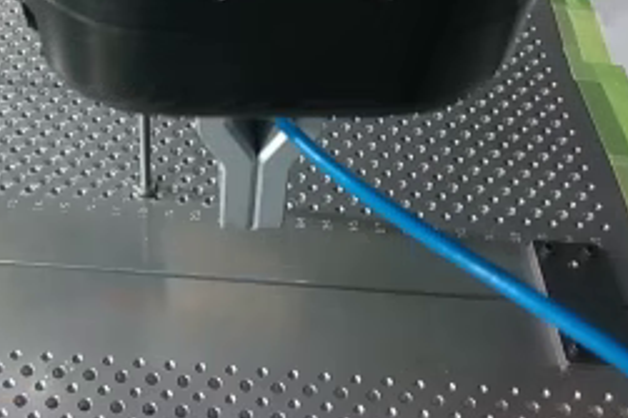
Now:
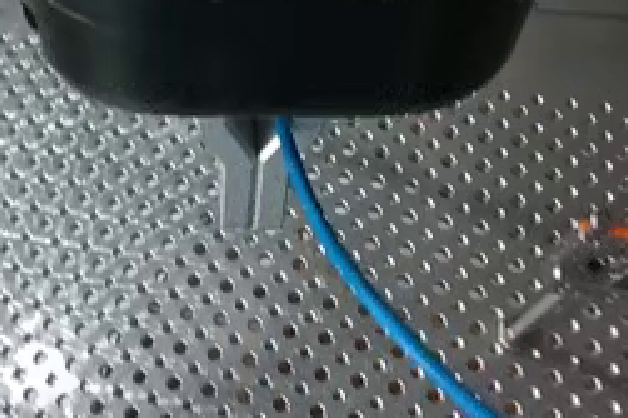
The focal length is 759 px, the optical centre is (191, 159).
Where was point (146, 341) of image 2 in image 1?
out of view
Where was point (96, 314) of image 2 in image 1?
out of view
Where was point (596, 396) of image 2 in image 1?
out of view
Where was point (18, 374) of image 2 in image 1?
out of view
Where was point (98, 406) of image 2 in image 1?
out of view
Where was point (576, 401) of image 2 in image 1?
out of view
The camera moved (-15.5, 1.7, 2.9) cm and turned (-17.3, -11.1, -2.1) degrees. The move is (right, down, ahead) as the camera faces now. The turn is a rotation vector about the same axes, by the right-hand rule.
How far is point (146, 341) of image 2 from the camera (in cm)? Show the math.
In image 1: out of view, so can't triangulate
Depth ≈ 44.1 cm
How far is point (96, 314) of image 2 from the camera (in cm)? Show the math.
In image 1: out of view, so can't triangulate
Depth ≈ 44.9 cm
